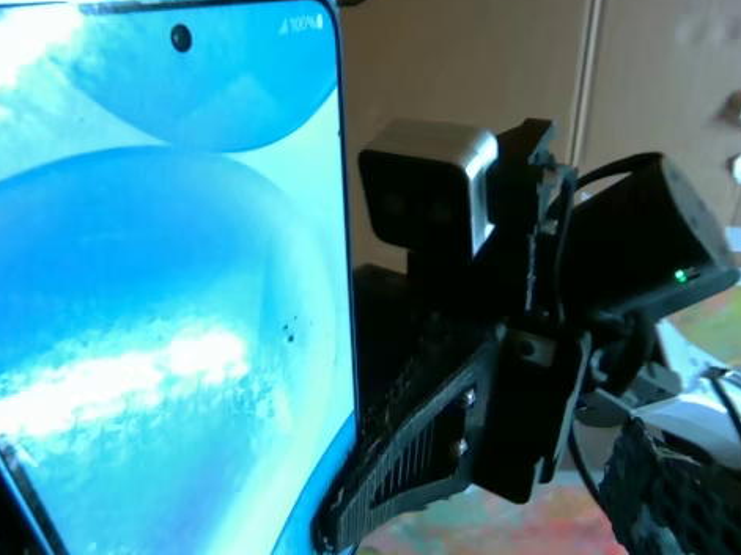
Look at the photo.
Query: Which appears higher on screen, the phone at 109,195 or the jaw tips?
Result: The phone at 109,195 is higher in the frame.
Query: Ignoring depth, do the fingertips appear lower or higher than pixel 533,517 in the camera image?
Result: In the camera image, the fingertips appear higher than pixel 533,517.
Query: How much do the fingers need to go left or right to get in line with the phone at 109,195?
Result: About 3.2 cm left, I think.
